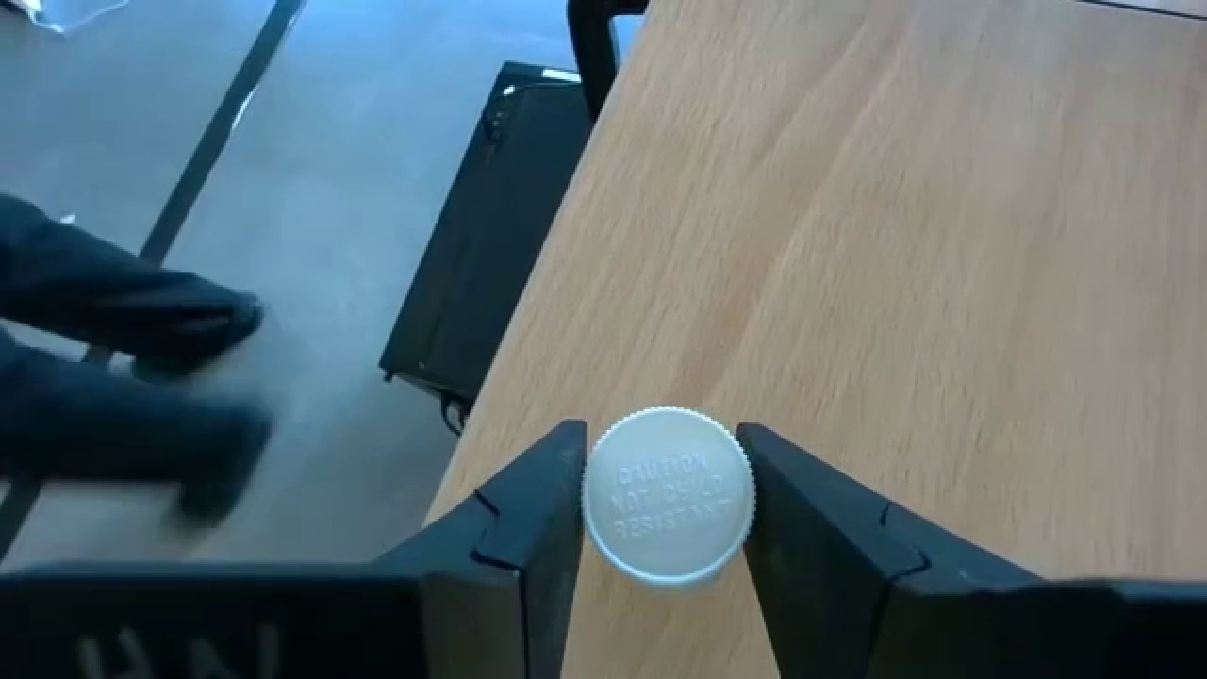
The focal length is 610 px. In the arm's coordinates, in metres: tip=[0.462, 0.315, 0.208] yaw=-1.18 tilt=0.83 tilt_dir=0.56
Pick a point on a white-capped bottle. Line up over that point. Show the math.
White-capped bottle: pixel (672, 495)
Spot straight below the gripper: (664, 451)
Error right in the image: about 0.003 m
Error up in the image: about -0.012 m
Image right, in the arm's axes = (cos(yaw), sin(yaw)) = (cos(-1.18), sin(-1.18)) = (0.381, -0.925)
Image up, in the arm's axes = (-sin(yaw), cos(yaw)) = (0.925, 0.381)
Move = error right * image right + error up * image up = 0.003 * (0.381, -0.925) + (-0.012) * (0.925, 0.381) = (-0.010, -0.007) m
Goal = tip + move = (0.462, 0.315) + (-0.010, -0.007) = (0.452, 0.308) m
Length of the move = sqrt((-0.010)^2 + (-0.007)^2) = 0.012 m
Lined up already (within 0.02 m)? 0.012 < 0.02, so yes
